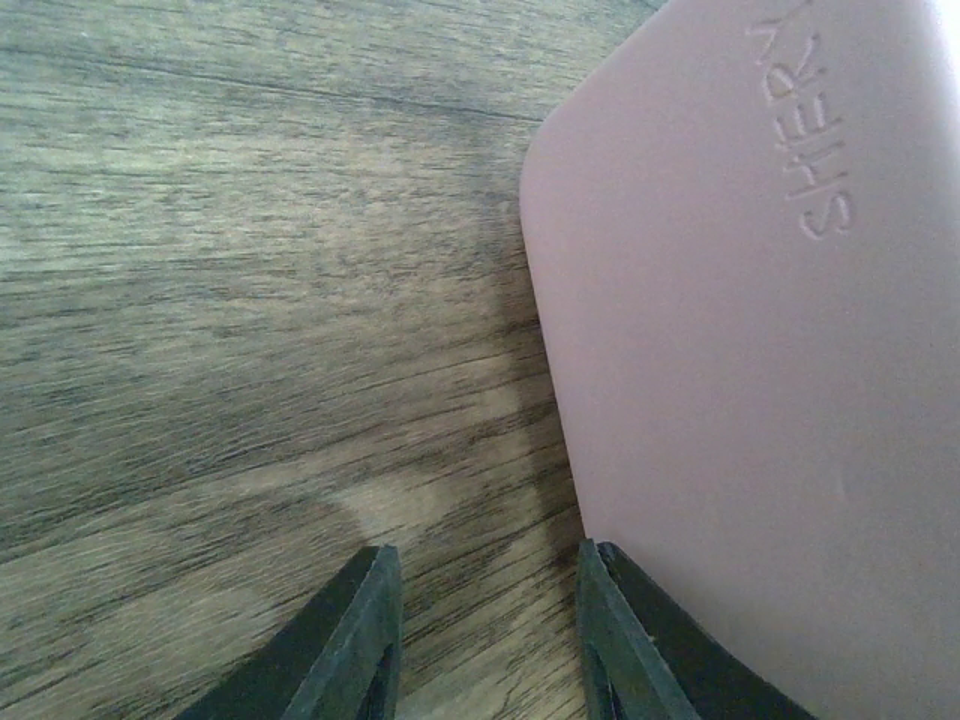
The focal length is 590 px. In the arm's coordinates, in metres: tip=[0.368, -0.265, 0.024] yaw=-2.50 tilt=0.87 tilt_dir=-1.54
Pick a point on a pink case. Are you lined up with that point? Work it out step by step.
Pink case: pixel (741, 209)
Where the gripper would land, going straight down: (446, 572)
Gap right in the picture ≈ 0.005 m
Gap up in the picture ≈ 0.046 m
Picture right, in the arm's axes = (cos(yaw), sin(yaw)) = (cos(-2.50), sin(-2.50)) = (-0.801, -0.598)
Picture up, in the arm's axes = (-sin(yaw), cos(yaw)) = (0.598, -0.801)
Move = gap right × picture right + gap up × picture up = 0.005 × (-0.801, -0.598) + 0.046 × (0.598, -0.801) = (0.024, -0.040) m
Goal = tip + move = (0.368, -0.265) + (0.024, -0.040) = (0.392, -0.305) m
Distance to move = √(0.024² + (-0.040)²) = 0.047 m
Lined up (within 0.02 m)? 0.047 ≥ 0.02, so no
